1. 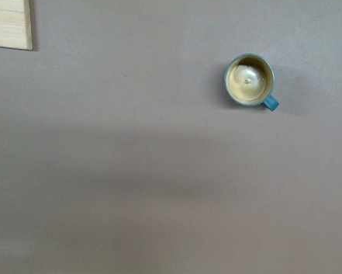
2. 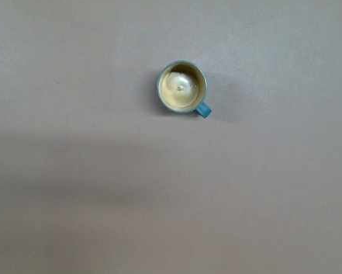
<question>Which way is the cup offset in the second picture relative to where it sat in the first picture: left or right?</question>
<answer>left</answer>
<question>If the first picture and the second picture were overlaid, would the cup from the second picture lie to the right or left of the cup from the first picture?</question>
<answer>left</answer>
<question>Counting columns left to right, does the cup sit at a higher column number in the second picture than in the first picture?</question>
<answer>no</answer>
